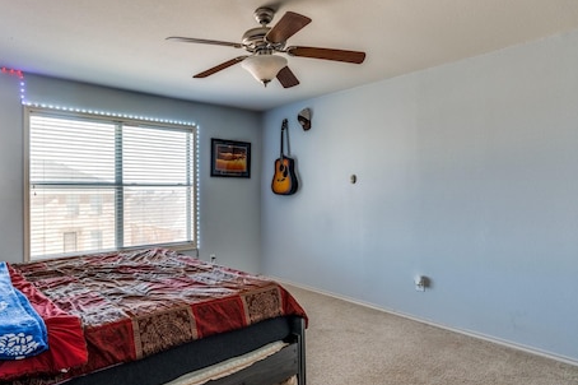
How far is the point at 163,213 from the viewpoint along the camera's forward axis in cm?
453

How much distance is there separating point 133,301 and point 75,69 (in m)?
2.48

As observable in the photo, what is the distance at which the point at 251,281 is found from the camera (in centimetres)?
243

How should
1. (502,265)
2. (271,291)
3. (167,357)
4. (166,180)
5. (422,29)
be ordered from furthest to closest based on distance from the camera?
(166,180), (502,265), (422,29), (271,291), (167,357)

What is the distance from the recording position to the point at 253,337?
7.07ft

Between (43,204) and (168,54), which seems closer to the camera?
(168,54)

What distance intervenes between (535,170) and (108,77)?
12.6ft

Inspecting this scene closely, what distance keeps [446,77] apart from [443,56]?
265 millimetres

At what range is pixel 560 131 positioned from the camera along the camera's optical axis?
3.00 meters

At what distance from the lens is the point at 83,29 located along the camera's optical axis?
256cm

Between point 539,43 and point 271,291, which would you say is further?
point 539,43

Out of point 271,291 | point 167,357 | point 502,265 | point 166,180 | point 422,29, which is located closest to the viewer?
point 167,357

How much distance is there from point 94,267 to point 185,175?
206 centimetres

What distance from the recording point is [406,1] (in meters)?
2.36

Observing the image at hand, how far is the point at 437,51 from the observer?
10.6ft

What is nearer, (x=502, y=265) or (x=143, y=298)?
(x=143, y=298)

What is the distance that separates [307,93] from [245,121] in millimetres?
1135

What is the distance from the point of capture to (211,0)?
2229 mm

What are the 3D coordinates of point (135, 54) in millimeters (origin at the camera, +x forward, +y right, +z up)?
(3039, -1266, 1137)

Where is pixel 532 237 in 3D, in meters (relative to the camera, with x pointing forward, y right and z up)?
(3.15, 1.89, -0.35)

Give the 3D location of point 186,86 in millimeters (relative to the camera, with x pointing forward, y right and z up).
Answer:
(4006, -1105, 1140)

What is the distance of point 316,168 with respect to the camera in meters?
4.78

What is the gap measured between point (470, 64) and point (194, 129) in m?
3.08
